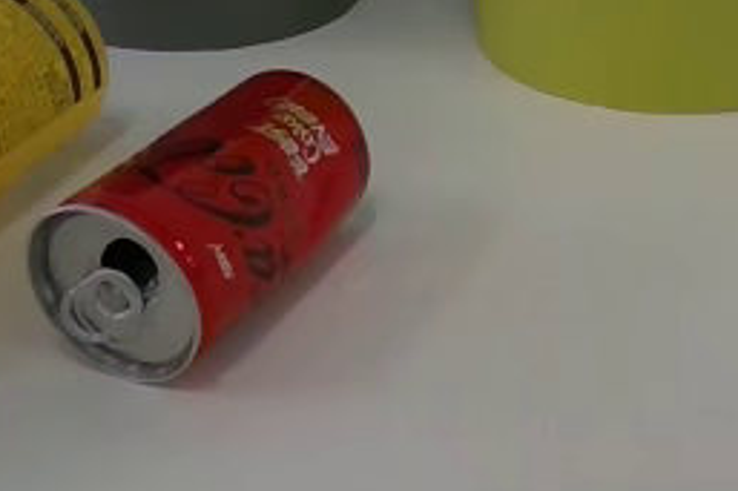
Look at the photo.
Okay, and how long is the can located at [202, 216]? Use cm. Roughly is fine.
11

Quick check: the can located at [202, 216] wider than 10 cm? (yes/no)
no

